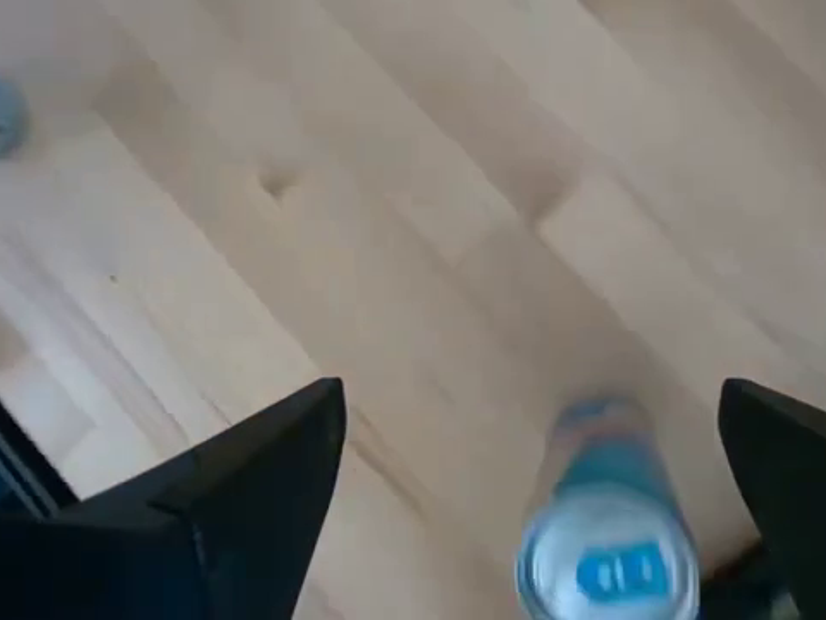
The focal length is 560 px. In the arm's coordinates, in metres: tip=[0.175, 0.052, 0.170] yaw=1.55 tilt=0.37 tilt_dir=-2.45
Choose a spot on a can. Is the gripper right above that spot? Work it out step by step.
Can: pixel (608, 543)
Going straight down, the gripper lands at: (599, 317)
Error right in the picture ~ 0.011 m
Error up in the picture ~ -0.049 m
Picture right, in the arm's axes = (cos(yaw), sin(yaw)) = (cos(1.55), sin(1.55)) = (0.021, 1.000)
Picture up, in the arm's axes = (-sin(yaw), cos(yaw)) = (-1.000, 0.021)
Move = error right * picture right + error up * picture up = 0.011 * (0.021, 1.000) + (-0.049) * (-1.000, 0.021) = (0.049, 0.010) m
Goal = tip + move = (0.175, 0.052) + (0.049, 0.010) = (0.224, 0.062) m
Length of the move = sqrt(0.049**2 + 0.010**2) = 0.050 m
Lined up (within 0.02 m)? 0.050 >= 0.02, so no
